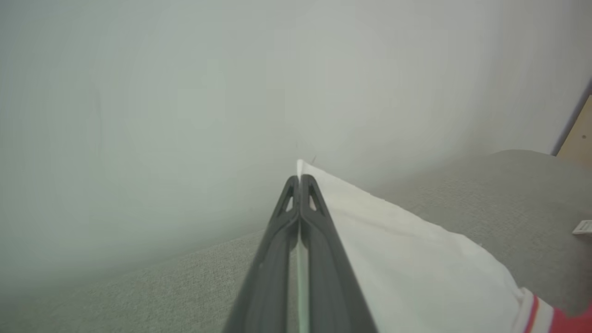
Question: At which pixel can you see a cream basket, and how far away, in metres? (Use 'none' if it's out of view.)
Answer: none

Question: Distance of the pale wall near (x=185, y=93) relative to pixel (x=549, y=192)? Measure in metres. (Use 'none' if it's out of view.)
Answer: 0.559

